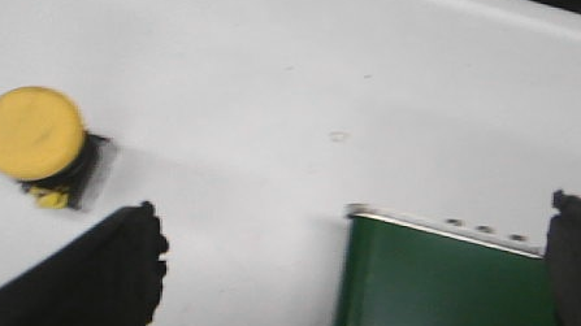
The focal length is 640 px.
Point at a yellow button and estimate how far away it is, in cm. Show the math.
Pixel: (31, 131)
Opposite edges: (16, 90), (45, 176)
Span in pixels = √((45 - 16)² + (176 - 90)²) = 91 px
Actual span ≈ 3.7 cm
Depth = focal length · actual span / span in pixels = 640 · 3.7 / 91 = 26.0 cm
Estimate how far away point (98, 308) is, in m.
0.087
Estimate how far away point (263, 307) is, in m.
0.307
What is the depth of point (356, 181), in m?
0.337
